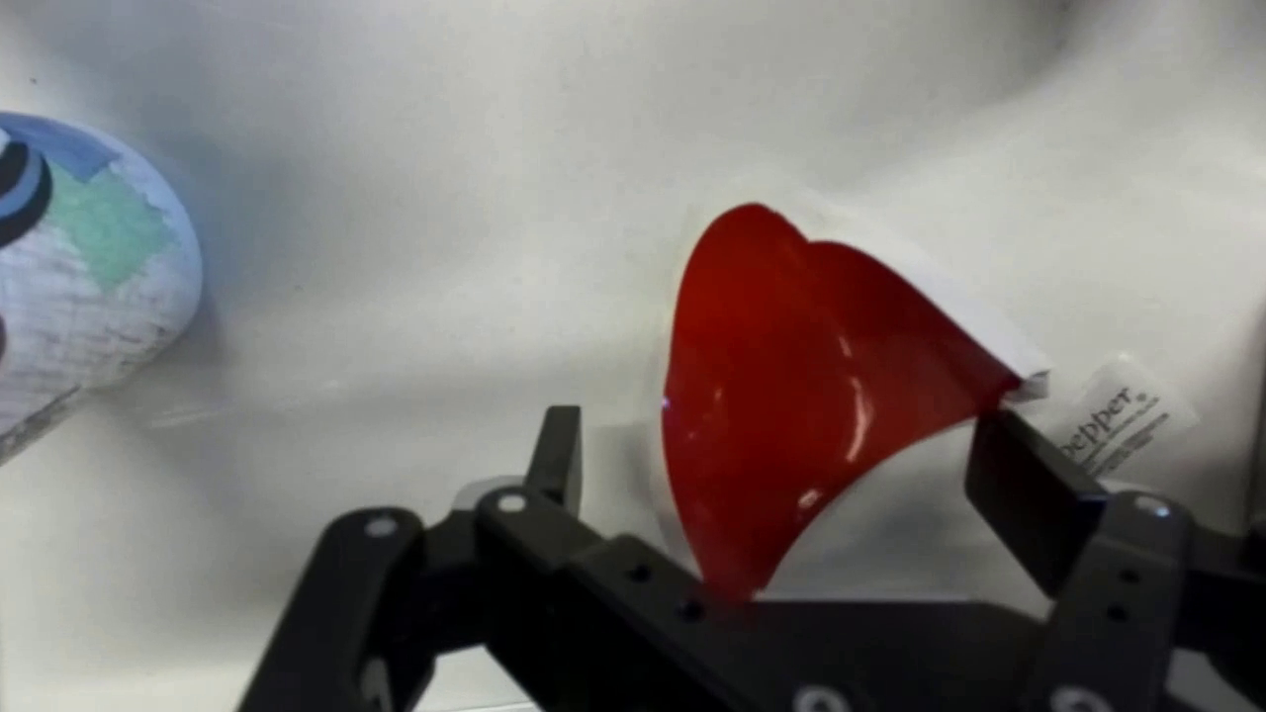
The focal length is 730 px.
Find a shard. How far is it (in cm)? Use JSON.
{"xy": [772, 385], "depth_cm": 16.5}
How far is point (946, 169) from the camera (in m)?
0.156
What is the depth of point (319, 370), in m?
0.185
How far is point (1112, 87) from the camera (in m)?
0.148
